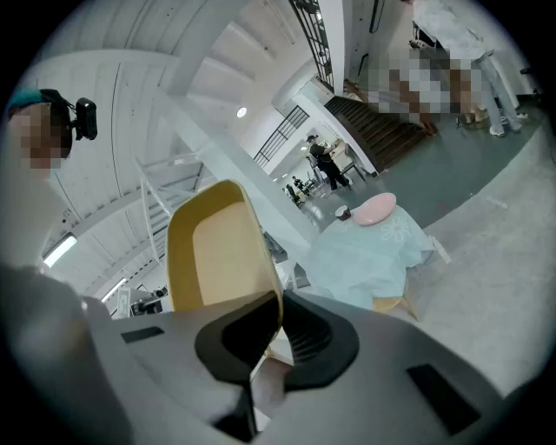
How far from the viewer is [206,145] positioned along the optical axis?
2.694 ft

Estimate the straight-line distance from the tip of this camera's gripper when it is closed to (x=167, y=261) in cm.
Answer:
13.2

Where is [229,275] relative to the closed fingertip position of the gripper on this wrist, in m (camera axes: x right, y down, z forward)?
(-0.053, 0.009, 0.039)

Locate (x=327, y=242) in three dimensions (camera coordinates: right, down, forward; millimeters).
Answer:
(306, 120, 801)

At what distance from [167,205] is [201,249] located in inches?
28.58

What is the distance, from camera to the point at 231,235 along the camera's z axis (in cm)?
15.6

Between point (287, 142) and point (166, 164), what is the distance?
6003mm

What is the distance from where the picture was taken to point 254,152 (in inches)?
235.97

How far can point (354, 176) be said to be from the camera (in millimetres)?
2951

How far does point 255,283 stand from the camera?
5.35 inches

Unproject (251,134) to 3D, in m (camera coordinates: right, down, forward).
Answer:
(-1.367, -4.351, 5.556)

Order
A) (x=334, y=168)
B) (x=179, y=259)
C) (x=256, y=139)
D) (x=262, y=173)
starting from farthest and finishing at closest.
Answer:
(x=256, y=139) → (x=334, y=168) → (x=262, y=173) → (x=179, y=259)

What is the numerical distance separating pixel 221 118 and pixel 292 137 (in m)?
3.234

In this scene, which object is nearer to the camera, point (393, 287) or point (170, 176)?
point (393, 287)

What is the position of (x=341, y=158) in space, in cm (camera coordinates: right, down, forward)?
(144.0, -152.0, 269.4)

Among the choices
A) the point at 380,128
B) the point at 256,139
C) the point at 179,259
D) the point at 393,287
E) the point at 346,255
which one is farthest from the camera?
the point at 256,139

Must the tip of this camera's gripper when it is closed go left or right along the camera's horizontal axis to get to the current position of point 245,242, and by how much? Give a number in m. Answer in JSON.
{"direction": "left", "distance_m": 0.033}

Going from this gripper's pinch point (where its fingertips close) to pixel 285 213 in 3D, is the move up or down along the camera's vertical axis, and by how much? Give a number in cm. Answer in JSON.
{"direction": "up", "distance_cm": 12.9}

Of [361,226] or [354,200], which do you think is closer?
[361,226]

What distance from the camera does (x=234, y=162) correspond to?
0.820m

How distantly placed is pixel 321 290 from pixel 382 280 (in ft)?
0.921

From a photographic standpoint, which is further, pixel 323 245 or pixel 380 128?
pixel 380 128

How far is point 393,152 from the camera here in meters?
1.831

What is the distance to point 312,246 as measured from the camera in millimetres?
927

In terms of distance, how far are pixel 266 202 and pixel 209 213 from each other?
73.1 centimetres

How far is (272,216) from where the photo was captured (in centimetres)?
93.0

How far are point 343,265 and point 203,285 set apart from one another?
1.857 feet
